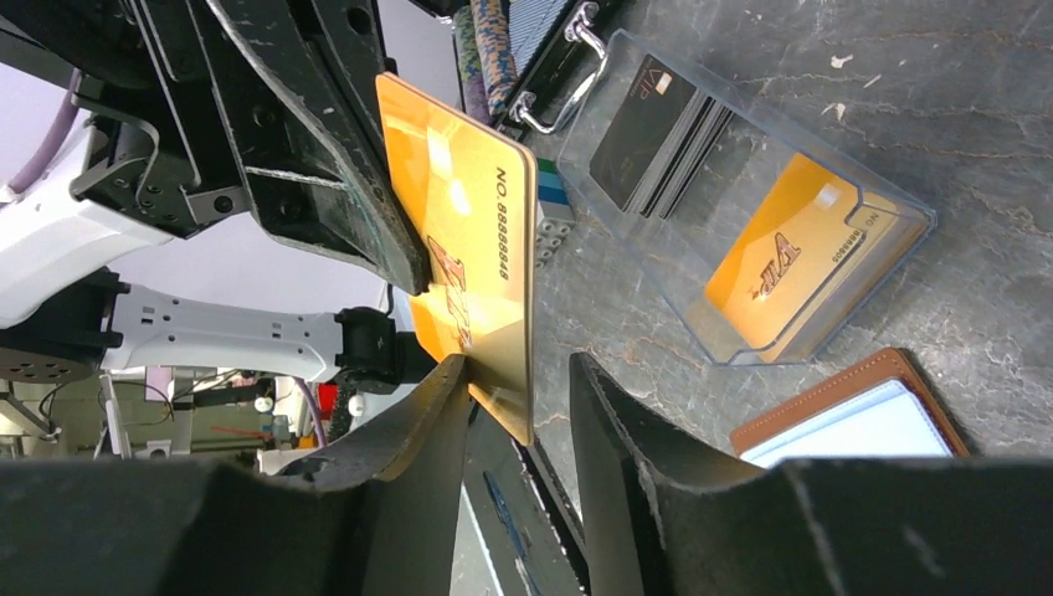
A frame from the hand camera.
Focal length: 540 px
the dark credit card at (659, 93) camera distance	31.7 centimeters
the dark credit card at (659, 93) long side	8.2 centimeters
